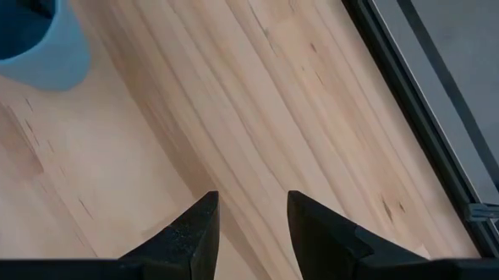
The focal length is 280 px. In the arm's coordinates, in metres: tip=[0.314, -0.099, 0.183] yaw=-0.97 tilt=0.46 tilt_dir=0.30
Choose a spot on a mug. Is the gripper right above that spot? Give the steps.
Mug: pixel (24, 42)
Going straight down, the gripper lands at: (214, 185)
Error right in the picture ≈ -0.193 m
Error up in the picture ≈ 0.143 m
Picture right, in the arm's axes = (cos(yaw), sin(yaw)) = (cos(-0.97), sin(-0.97)) = (0.565, -0.825)
Picture up, in the arm's axes = (-sin(yaw), cos(yaw)) = (0.825, 0.565)
Move = error right × picture right + error up × picture up = -0.193 × (0.565, -0.825) + 0.143 × (0.825, 0.565) = (0.009, 0.240) m
New position = tip + move = (0.314, -0.099) + (0.009, 0.240) = (0.323, 0.141) m
Length of the move = √(0.009² + 0.240²) = 0.240 m
Lined up (within 0.02 m)? 0.240 ≥ 0.02, so no
